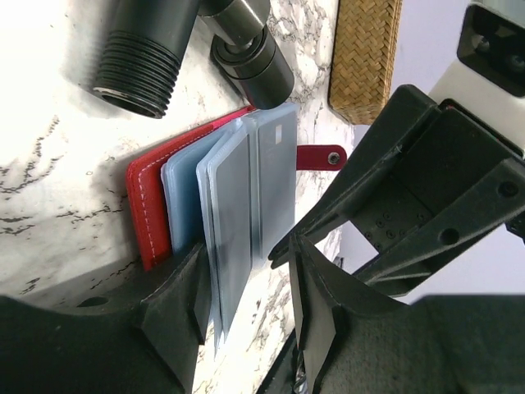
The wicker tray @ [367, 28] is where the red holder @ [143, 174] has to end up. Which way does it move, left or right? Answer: right
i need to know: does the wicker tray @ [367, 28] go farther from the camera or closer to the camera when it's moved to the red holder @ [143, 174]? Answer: closer
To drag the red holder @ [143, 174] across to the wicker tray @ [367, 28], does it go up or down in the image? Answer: up
